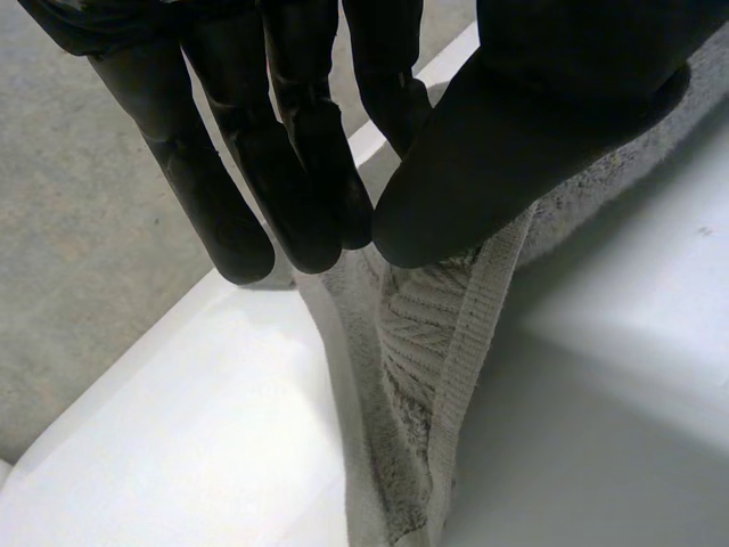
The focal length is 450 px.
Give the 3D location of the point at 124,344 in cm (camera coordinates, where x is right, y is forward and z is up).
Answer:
(-34.0, 62.7, -9.5)

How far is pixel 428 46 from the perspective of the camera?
749 millimetres

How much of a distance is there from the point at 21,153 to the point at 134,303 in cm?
22.9

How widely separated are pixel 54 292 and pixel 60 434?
0.603 ft

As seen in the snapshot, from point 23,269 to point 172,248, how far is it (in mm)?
178

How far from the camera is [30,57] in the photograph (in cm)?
53.3

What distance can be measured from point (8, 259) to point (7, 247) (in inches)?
0.56

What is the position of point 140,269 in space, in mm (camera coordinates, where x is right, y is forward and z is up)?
(-314, 621, 11)

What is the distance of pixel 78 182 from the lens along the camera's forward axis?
22.57 inches

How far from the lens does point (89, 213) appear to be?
58.4cm

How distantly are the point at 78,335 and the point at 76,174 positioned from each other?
0.214 meters

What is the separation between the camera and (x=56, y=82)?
0.547 metres

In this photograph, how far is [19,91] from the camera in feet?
1.753

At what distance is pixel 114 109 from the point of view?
577mm

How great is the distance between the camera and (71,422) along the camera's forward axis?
526 mm

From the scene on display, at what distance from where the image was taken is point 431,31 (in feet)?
2.452

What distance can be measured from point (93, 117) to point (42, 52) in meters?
0.086

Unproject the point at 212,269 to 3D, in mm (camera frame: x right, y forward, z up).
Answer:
(-223, 651, 11)
